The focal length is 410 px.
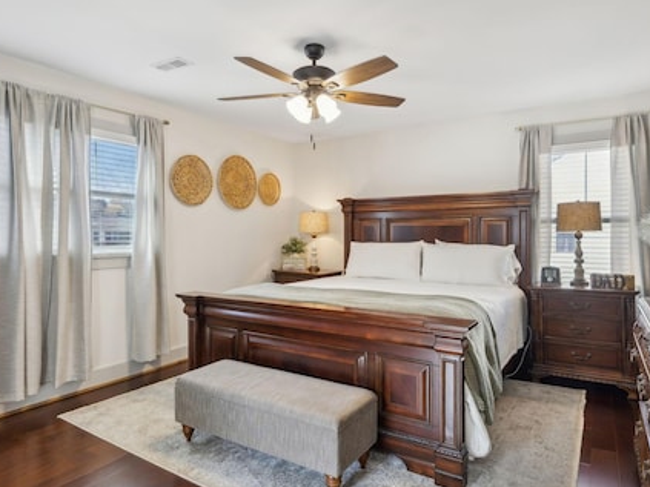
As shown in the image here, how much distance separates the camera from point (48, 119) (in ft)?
10.6

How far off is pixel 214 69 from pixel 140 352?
8.27 ft

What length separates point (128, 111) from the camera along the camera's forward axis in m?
3.81

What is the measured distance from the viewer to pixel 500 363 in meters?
2.70

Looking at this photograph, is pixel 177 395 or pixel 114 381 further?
pixel 114 381

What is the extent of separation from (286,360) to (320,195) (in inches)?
128

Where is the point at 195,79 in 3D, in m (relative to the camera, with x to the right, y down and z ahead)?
(-1.04, -1.35, 3.43)

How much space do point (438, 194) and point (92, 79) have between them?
3.45 m

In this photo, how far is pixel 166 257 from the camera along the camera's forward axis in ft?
13.4

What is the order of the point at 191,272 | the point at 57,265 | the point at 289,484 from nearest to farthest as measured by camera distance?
1. the point at 289,484
2. the point at 57,265
3. the point at 191,272

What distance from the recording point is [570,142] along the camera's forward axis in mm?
3868

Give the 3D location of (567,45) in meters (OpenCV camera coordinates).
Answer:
(1.64, -1.34, 2.70)

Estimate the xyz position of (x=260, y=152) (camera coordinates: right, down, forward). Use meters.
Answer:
(-0.79, -1.14, 5.24)

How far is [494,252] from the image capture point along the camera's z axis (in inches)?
148

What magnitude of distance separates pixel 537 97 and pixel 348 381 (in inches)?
122

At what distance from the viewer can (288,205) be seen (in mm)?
5745

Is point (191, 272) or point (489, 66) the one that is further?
point (191, 272)

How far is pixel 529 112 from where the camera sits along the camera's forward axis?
407 centimetres

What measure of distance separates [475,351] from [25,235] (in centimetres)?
314

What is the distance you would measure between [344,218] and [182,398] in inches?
122

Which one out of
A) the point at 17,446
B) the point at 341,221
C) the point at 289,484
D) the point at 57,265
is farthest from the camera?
the point at 341,221

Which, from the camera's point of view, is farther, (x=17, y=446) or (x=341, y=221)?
(x=341, y=221)

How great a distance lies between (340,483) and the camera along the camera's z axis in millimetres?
2023
